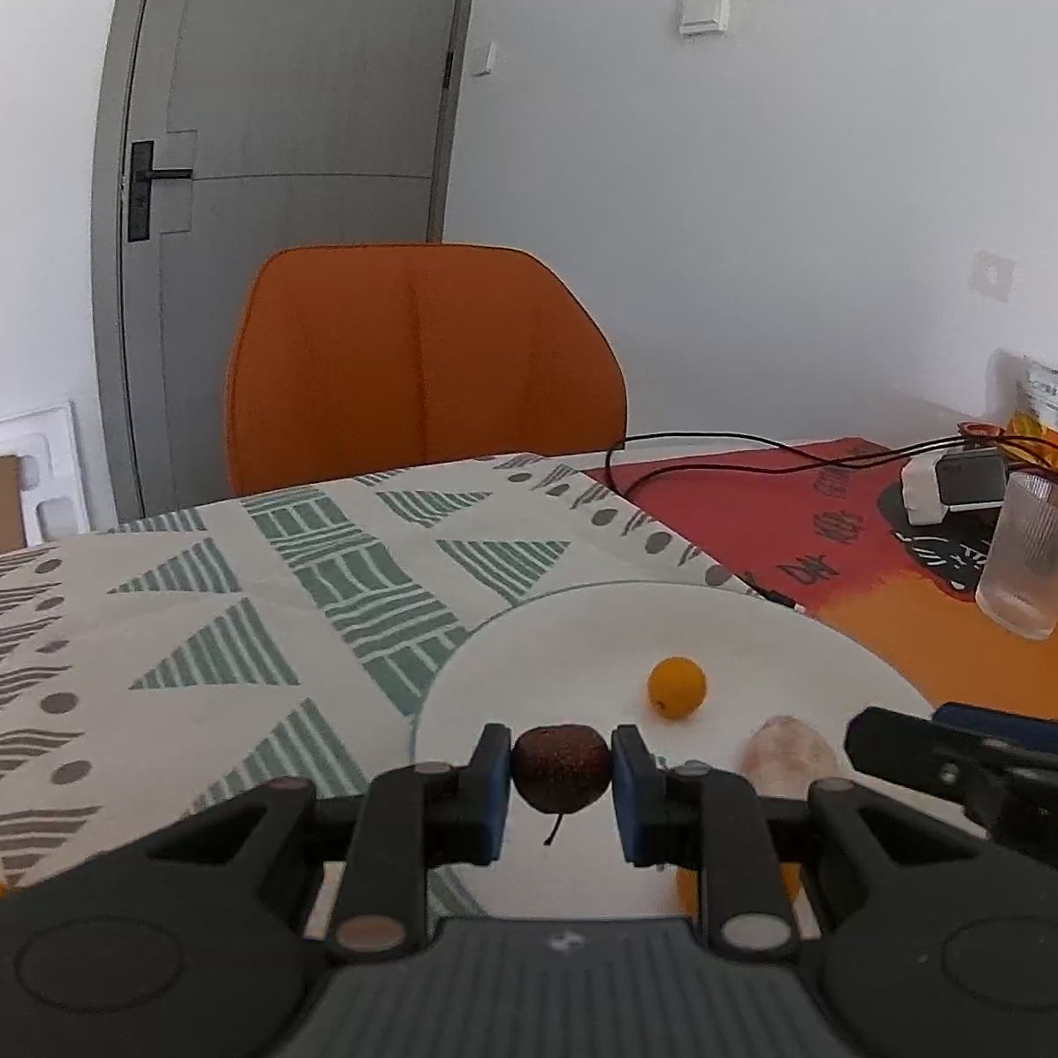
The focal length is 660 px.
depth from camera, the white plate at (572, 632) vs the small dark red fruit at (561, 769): farther
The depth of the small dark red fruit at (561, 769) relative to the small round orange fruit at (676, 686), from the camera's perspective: closer.
